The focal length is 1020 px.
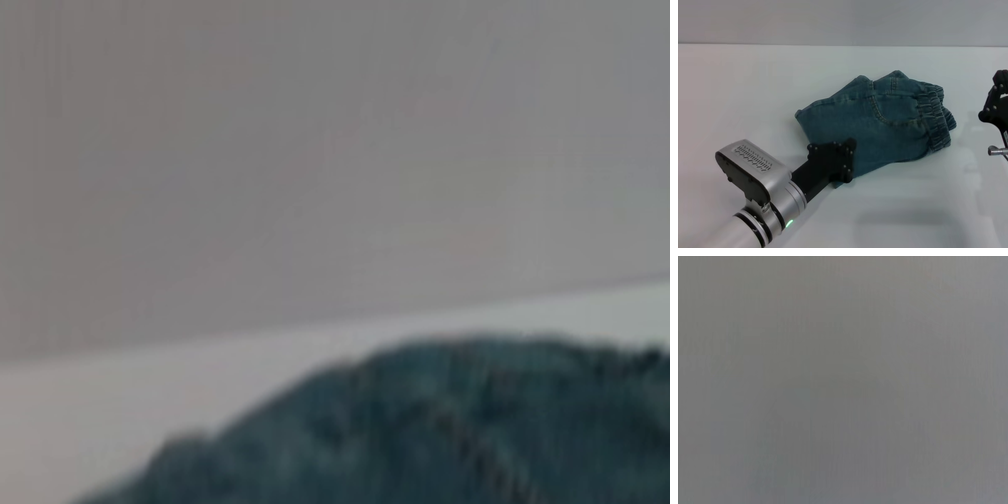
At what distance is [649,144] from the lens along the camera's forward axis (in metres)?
0.64

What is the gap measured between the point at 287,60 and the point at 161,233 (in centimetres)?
10.1

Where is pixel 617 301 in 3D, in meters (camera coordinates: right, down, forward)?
(0.181, 0.031, 0.648)

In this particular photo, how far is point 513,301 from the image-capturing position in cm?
61.6

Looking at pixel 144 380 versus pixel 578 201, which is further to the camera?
pixel 578 201

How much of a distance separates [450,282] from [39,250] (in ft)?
0.78

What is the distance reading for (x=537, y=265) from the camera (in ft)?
2.02

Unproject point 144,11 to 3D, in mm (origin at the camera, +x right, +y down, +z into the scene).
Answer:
(-82, -104, 439)

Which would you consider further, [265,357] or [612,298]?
[612,298]

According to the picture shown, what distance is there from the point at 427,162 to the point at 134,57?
0.17 m

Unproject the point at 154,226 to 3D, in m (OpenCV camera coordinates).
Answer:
(-0.082, -0.012, 0.470)

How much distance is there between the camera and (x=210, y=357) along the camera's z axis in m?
0.49

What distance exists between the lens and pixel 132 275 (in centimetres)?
46.9

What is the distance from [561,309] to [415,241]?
0.12 metres

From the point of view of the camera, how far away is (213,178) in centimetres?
47.9

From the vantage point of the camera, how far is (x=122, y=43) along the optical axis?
438 millimetres

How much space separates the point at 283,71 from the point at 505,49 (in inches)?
5.54

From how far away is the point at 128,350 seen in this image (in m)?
0.48

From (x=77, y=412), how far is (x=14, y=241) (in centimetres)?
7.6

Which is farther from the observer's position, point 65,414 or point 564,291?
point 564,291

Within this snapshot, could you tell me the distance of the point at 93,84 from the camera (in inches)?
17.18
